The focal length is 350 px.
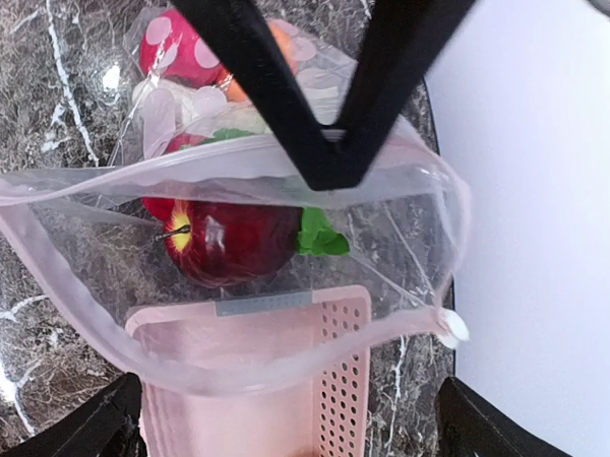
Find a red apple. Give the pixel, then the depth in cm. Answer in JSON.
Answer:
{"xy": [228, 245], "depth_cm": 19.0}

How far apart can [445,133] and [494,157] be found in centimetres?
9.5

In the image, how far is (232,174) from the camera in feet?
0.321

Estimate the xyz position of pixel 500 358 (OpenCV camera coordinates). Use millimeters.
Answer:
(330, 219, 496)

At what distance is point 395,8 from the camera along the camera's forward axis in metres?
0.065

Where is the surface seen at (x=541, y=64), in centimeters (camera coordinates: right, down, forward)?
(33.1, -22.4, 37.0)

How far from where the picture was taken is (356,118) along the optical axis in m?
0.083

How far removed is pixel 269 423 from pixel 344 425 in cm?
8.0

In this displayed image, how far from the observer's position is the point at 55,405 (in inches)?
8.78

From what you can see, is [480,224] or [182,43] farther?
[480,224]

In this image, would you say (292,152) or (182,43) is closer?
(292,152)

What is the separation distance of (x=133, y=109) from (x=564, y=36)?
0.528 meters

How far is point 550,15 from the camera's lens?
0.336 m

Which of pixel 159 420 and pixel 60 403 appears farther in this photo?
pixel 159 420

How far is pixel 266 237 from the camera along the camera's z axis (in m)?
0.196

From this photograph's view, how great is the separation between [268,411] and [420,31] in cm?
37.2

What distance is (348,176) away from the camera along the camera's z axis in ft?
0.312

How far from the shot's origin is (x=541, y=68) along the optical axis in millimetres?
372
